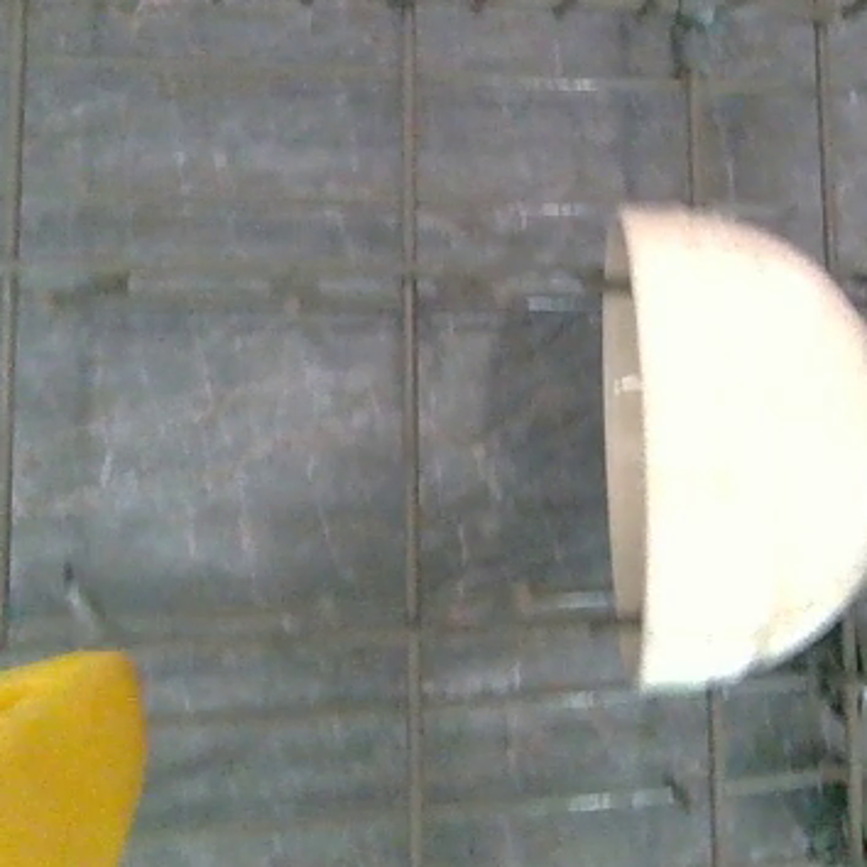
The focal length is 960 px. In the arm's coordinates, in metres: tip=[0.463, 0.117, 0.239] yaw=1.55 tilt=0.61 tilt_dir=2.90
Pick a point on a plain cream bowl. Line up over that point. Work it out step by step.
Plain cream bowl: at (758, 415)
Going straight down, the gripper lands at: (453, 544)
Gap right in the picture ≈ 0.052 m
Gap up in the picture ≈ 0.034 m
Picture right, in the arm's axes = (cos(yaw), sin(yaw)) = (cos(1.55), sin(1.55)) = (0.021, 1.000)
Picture up, in the arm's axes = (-sin(yaw), cos(yaw)) = (-1.000, 0.021)
Move = gap right × picture right + gap up × picture up = 0.052 × (0.021, 1.000) + 0.034 × (-1.000, 0.021) = (-0.033, 0.053) m
New position = tip + move = (0.463, 0.117) + (-0.033, 0.053) = (0.430, 0.170) m
Length of the move = √((-0.033)² + 0.053²) = 0.062 m
Lined up before moving (within 0.02 m)? 0.062 ≥ 0.02, so no
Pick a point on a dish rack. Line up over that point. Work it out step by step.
Dish rack: at (202, 297)
Going straight down, the gripper lands at: (453, 544)
Gap right in the picture ≈ -0.081 m
Gap up in the picture ≈ 0.078 m
Picture right, in the arm's axes = (cos(yaw), sin(yaw)) = (cos(1.55), sin(1.55)) = (0.021, 1.000)
Picture up, in the arm's axes = (-sin(yaw), cos(yaw)) = (-1.000, 0.021)
Move = gap right × picture right + gap up × picture up = -0.081 × (0.021, 1.000) + 0.078 × (-1.000, 0.021) = (-0.080, -0.079) m
New position = tip + move = (0.463, 0.117) + (-0.080, -0.079) = (0.383, 0.038) m
Length of the move = √((-0.080)² + (-0.079)²) = 0.112 m
Lined up before moving (within 0.02 m)? 0.112 ≥ 0.02, so no
